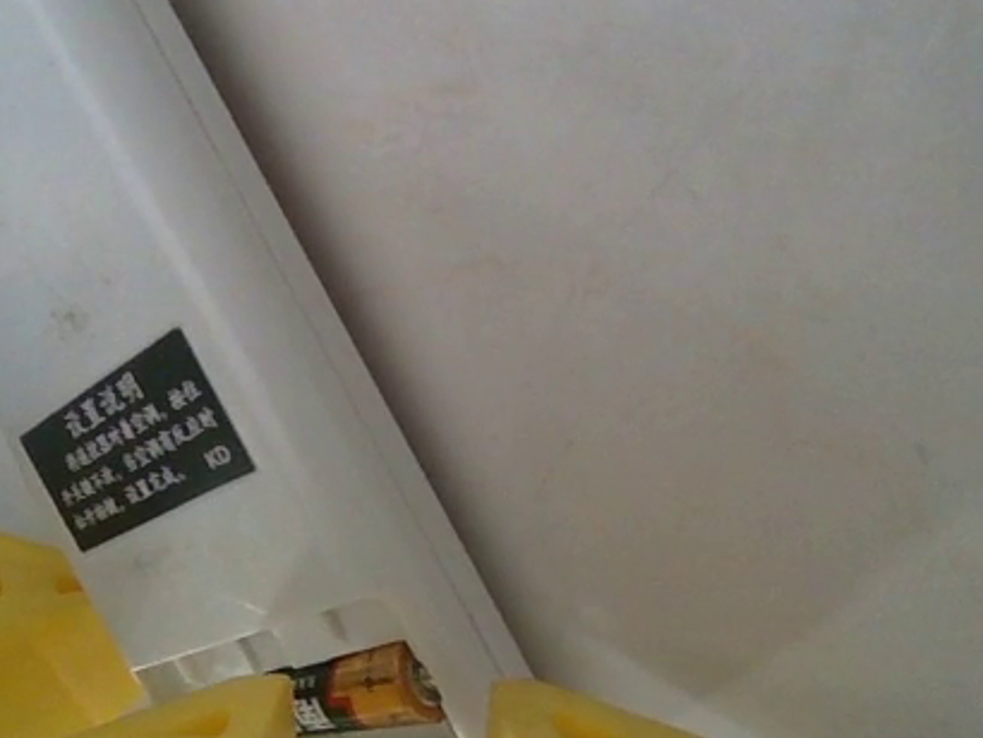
If this photo were rotated 180 degrees, which would then sit nearer the top edge, the battery at (375, 688) or the dark label at (147, 442)?
=> The battery
From the camera's viewpoint, should the dark label at (147, 442) be moved left or right to close the sideways gap to the battery at (375, 688)?
=> Right
Seen from the camera, does reaching the dark label at (147, 442) from its right put the hand between the battery at (375, 688) and the dark label at (147, 442)?
=> Yes
After rotating the image 180 degrees, would the battery at (375, 688) be shown lower than the dark label at (147, 442)?
=> No
